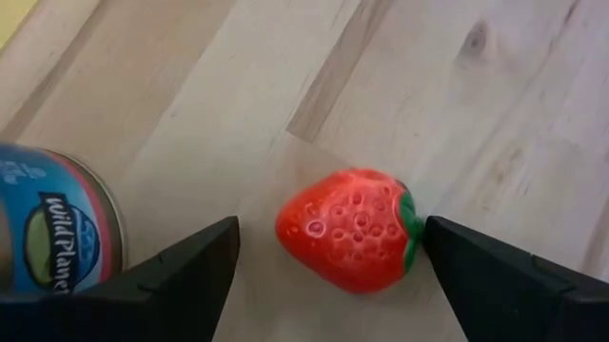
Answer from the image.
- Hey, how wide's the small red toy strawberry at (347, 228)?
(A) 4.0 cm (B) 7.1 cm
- A
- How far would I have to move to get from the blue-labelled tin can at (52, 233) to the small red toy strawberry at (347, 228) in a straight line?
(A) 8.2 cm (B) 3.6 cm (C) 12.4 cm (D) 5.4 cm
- A
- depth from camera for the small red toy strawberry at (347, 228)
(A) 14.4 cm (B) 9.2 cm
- B
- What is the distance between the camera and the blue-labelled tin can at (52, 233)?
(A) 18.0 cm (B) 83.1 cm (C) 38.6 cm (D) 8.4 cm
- D
